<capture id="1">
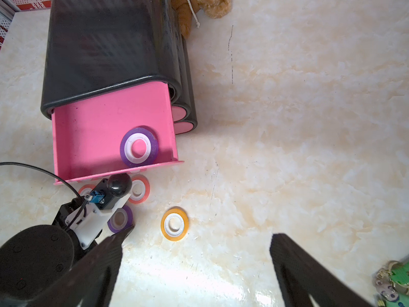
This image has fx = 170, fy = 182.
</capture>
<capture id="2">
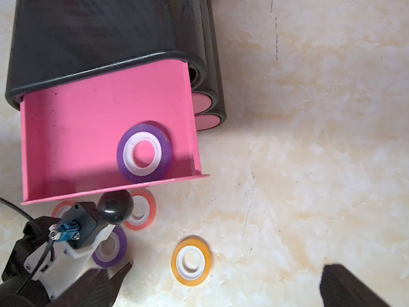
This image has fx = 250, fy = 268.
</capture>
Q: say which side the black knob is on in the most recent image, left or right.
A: left
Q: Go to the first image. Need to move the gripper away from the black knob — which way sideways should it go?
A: right
